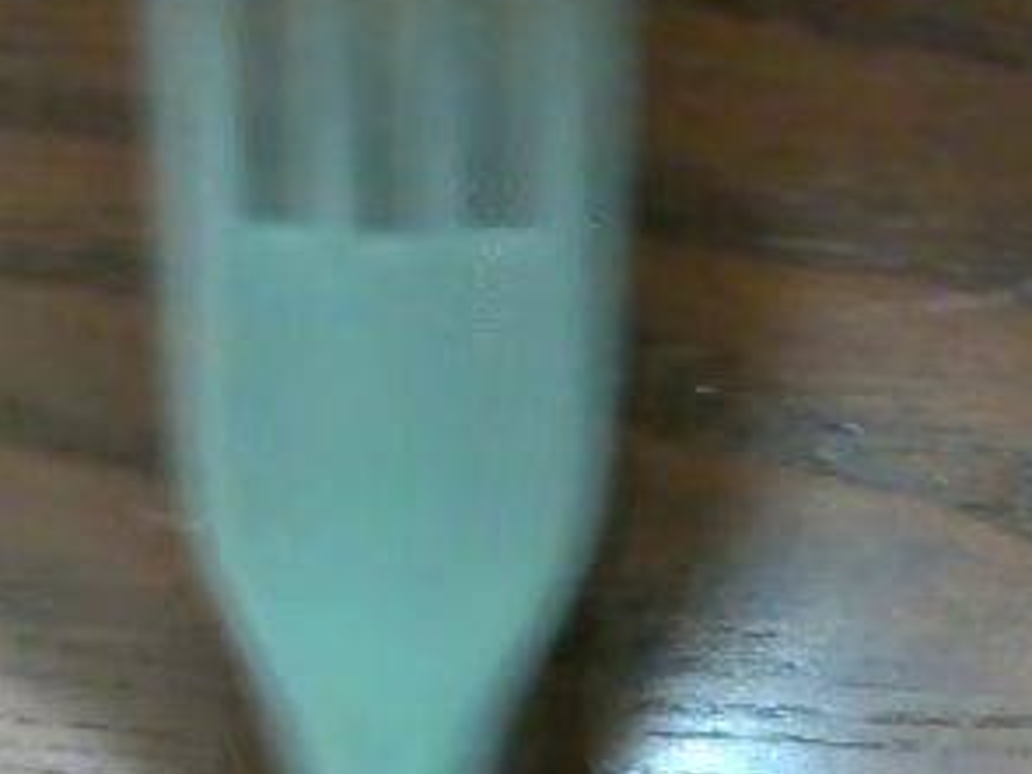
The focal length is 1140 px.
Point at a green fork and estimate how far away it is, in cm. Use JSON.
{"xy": [386, 26], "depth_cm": 6.5}
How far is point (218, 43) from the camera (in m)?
0.066
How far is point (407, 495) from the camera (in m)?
0.079
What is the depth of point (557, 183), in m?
0.069
